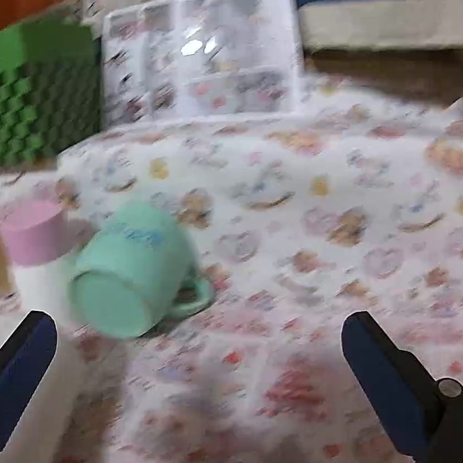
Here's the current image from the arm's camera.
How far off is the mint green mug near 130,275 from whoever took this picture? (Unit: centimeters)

23.9 centimeters

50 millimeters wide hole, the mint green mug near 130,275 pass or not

no

